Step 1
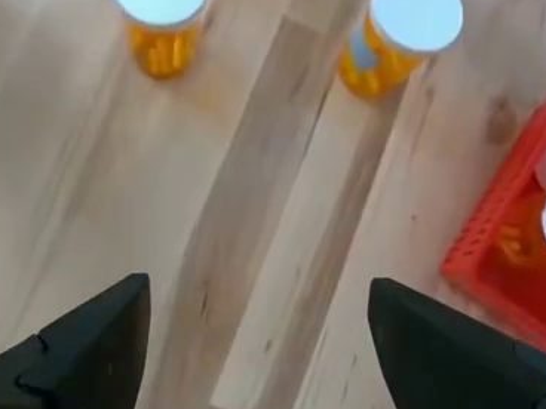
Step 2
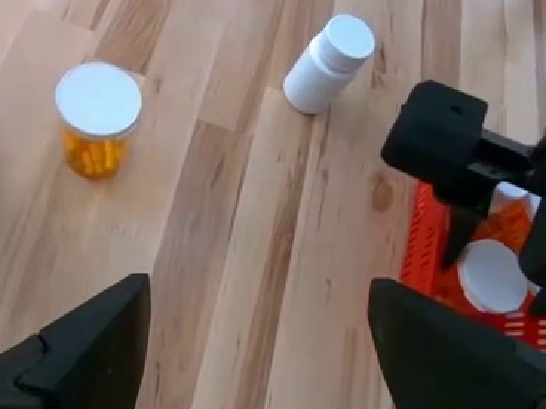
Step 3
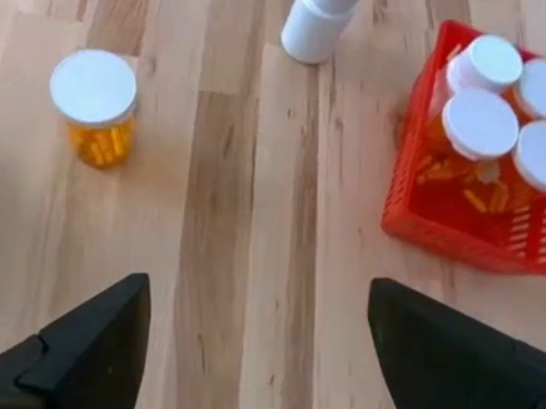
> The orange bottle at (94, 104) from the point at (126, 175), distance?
6.8 cm
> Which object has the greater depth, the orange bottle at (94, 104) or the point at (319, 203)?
The point at (319, 203)
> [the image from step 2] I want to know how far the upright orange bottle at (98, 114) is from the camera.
24.5 cm
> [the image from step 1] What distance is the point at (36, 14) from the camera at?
27.3 cm
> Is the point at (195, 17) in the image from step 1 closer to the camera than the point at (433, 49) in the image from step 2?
Yes
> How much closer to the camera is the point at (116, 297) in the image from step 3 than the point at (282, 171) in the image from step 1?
19.6 cm
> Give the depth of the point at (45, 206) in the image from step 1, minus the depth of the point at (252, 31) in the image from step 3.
-11.2 cm
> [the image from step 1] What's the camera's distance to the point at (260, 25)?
30.0 cm
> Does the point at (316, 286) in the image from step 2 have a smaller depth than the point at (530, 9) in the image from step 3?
Yes
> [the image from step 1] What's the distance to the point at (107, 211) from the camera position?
26.0 cm
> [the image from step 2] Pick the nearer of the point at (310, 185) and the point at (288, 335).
The point at (288, 335)
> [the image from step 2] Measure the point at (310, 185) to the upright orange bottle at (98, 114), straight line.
16.7 cm
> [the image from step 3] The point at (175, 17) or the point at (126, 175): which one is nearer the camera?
The point at (126, 175)
